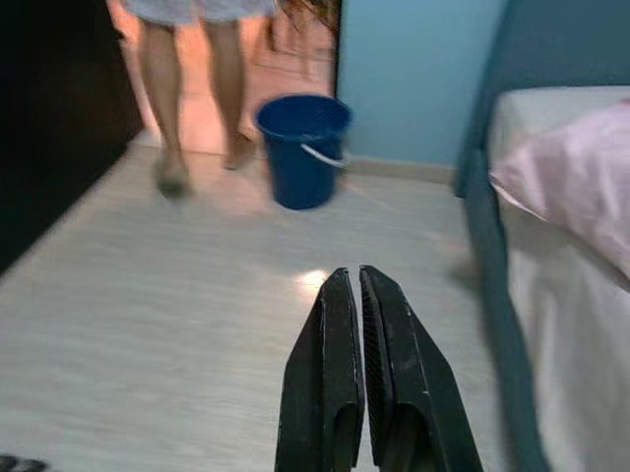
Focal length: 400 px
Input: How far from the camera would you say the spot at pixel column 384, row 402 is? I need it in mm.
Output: approximately 71 millimetres
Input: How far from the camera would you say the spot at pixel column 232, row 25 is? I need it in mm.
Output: approximately 1189 millimetres
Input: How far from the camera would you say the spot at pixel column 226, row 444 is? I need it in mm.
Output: approximately 785 millimetres
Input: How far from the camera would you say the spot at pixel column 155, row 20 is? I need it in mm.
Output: approximately 1093 millimetres
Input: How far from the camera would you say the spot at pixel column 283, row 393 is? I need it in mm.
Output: approximately 77 millimetres
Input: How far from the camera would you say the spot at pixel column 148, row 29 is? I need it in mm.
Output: approximately 1115 millimetres
